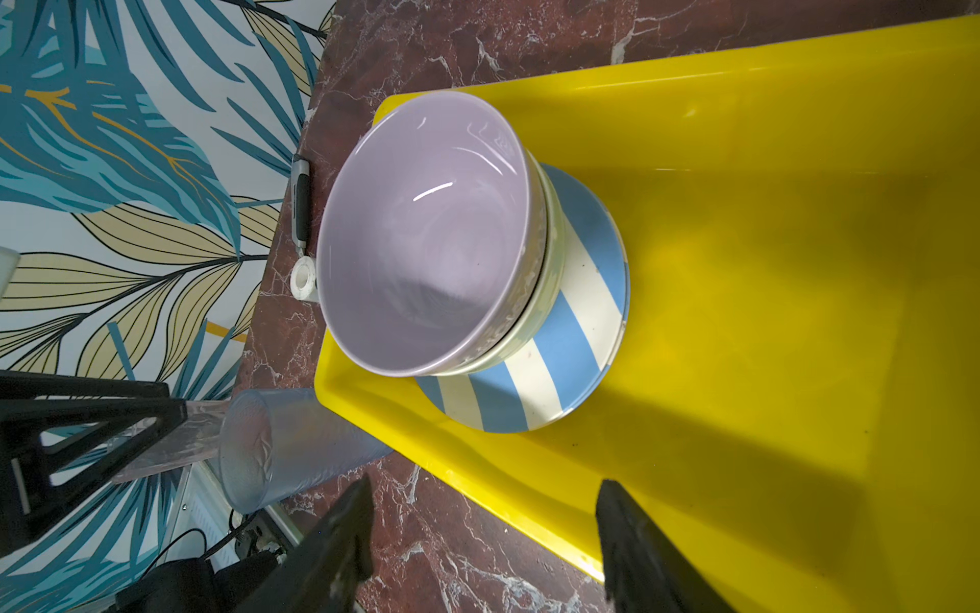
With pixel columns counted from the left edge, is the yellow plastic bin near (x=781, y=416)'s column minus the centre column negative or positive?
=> Positive.
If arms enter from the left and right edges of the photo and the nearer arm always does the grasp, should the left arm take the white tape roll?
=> Yes.
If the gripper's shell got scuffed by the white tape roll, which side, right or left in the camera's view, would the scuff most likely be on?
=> Left.
